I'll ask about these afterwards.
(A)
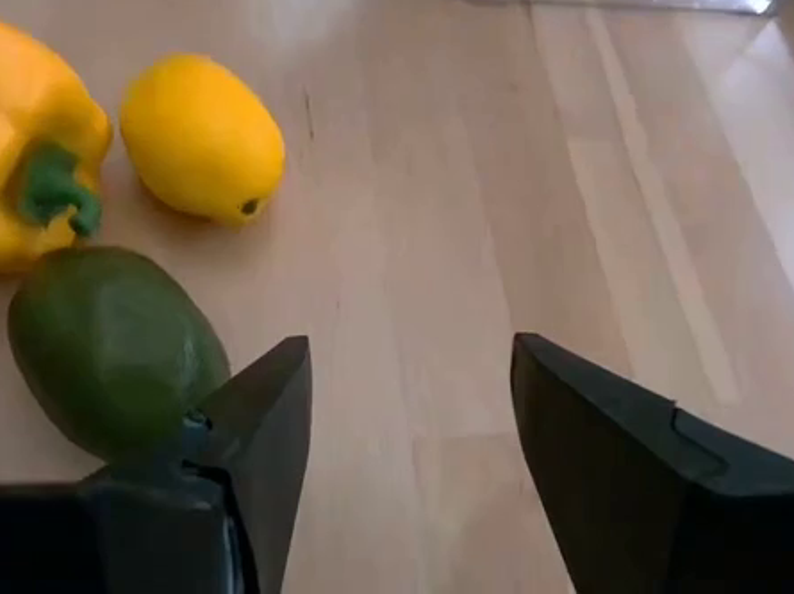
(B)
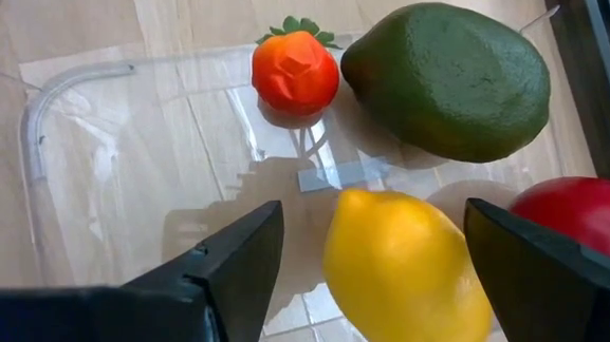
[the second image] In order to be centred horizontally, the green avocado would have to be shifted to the left.
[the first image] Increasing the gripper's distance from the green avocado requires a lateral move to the right.
